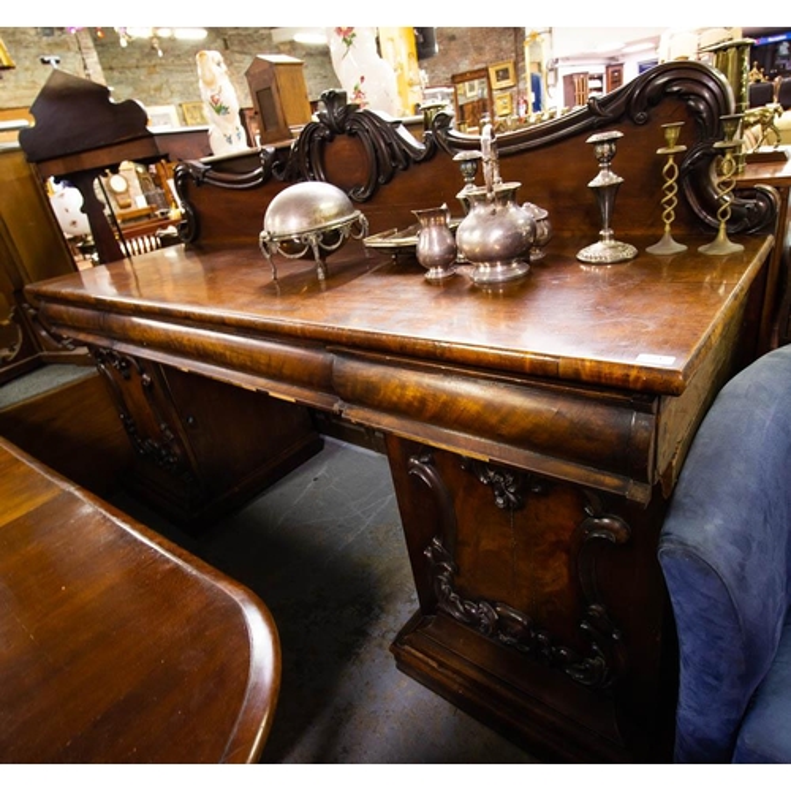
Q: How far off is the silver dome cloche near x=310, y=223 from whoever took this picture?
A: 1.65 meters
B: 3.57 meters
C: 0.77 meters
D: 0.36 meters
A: A
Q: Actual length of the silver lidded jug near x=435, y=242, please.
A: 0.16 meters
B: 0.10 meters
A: A
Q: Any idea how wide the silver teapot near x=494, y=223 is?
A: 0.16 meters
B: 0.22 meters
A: A
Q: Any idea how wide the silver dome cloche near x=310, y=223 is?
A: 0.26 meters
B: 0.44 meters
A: A
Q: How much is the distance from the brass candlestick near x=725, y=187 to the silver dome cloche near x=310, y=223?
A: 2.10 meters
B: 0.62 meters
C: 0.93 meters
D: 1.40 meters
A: C
